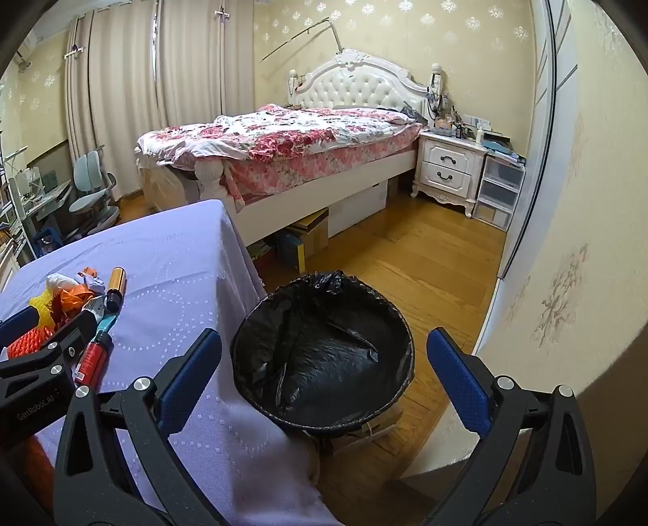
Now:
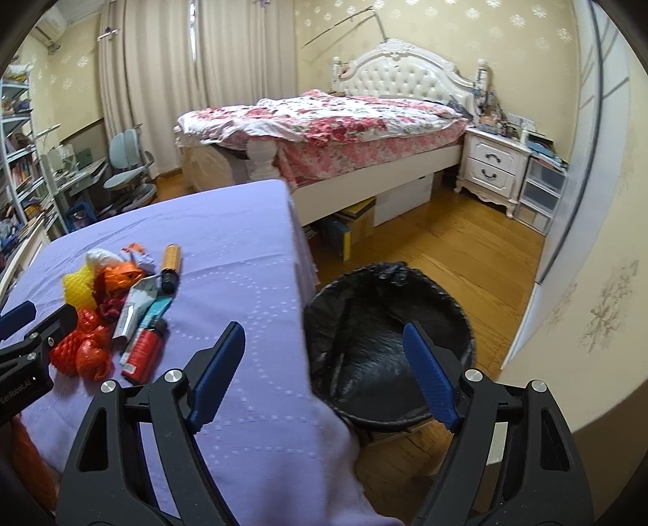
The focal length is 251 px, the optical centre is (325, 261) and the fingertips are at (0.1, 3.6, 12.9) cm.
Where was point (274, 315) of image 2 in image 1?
[193, 326]
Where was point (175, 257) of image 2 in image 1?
[119, 279]
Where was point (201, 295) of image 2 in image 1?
[139, 312]
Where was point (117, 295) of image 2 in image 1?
[72, 314]
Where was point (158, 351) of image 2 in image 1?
[103, 362]
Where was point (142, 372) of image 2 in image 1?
[90, 380]
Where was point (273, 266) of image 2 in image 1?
[198, 282]
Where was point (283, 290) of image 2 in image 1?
[203, 304]
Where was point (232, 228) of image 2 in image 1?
[169, 251]
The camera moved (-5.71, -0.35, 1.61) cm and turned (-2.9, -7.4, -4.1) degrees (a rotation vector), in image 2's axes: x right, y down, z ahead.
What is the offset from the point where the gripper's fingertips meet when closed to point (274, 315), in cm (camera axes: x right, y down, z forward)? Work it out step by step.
Same point in image 1: (193, 326)
Lens distortion: too large to triangulate
Depth: about 21.4 cm
Right of the camera = (x - centre x) * depth / focal length = (274 - 325) * 21.4 / 251 = -4.3 cm
Down from the camera = (y - centre y) * depth / focal length = (315 - 261) * 21.4 / 251 = 4.6 cm
Offset = (right, down, depth) - fingertips = (-4.3, 4.6, 21.4) - (0.1, 3.6, 12.9) = (-4.4, 1.0, 8.5) cm
Between the fingers? no
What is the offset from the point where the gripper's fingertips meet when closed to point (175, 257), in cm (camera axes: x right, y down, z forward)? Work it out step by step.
Same point in image 1: (119, 279)
Lens distortion: too large to triangulate
Depth: about 26.3 cm
Right of the camera: about -18.0 cm
Down from the camera: about -0.5 cm
Offset = (right, down, depth) - fingertips = (-18.0, -0.5, 26.3) - (0.1, 3.6, 12.9) = (-18.1, -4.1, 13.4) cm
Between the fingers? no
